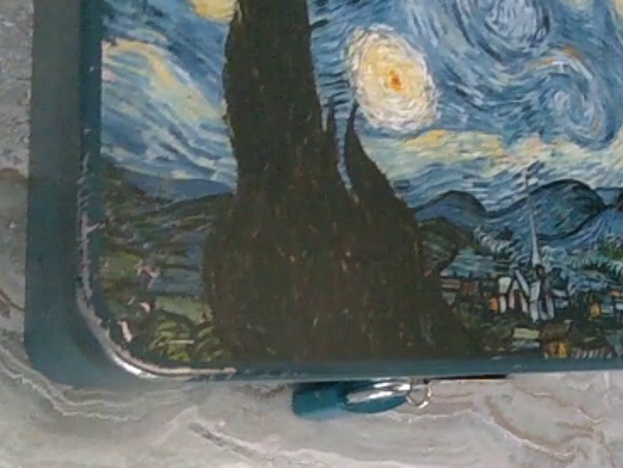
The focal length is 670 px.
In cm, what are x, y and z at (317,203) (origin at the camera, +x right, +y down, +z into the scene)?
(0.1, -0.5, 12.6)

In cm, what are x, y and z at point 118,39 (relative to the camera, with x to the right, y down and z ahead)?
(-3.1, -3.1, 11.3)

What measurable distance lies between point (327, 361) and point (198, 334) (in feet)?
0.082

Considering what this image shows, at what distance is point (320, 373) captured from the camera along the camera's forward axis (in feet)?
0.392

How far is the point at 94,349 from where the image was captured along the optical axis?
104mm

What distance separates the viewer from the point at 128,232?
4.19 inches

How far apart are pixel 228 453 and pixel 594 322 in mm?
103

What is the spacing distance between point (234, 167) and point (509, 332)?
0.234 feet

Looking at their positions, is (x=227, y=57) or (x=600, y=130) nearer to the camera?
(x=227, y=57)

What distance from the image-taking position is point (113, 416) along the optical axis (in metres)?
0.168

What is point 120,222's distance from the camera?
10.6cm

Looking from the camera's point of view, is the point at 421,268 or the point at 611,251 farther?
the point at 611,251

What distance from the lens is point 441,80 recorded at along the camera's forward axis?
150mm

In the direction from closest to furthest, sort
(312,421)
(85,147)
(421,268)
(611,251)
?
(85,147), (421,268), (611,251), (312,421)

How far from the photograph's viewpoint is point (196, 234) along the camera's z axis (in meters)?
0.112

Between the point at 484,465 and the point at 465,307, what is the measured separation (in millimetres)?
114

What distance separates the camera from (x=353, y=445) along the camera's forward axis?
0.665 feet
